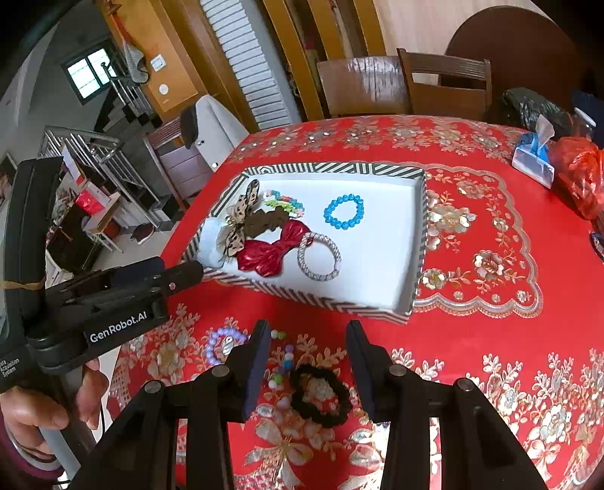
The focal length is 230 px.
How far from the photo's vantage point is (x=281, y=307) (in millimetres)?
276

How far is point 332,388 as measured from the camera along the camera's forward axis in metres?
0.207

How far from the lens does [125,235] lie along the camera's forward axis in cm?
224.6

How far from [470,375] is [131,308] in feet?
0.907

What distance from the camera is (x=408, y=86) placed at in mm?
604

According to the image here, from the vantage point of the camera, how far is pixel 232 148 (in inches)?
32.70

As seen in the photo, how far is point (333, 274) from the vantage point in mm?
274

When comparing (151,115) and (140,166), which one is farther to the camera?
(151,115)

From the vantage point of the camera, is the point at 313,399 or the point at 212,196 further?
the point at 212,196

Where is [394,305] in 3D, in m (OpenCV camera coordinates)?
(0.097, 0.041, 0.235)

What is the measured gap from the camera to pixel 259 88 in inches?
33.72

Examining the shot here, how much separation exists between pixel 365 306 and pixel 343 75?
38.15 inches

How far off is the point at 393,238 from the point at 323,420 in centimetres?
22.8

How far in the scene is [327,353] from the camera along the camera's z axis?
0.231 metres

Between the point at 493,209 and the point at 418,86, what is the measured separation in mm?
682

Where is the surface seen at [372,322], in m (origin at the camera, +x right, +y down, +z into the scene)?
(0.072, 0.058, 0.235)

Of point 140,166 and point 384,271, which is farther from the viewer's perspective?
point 140,166
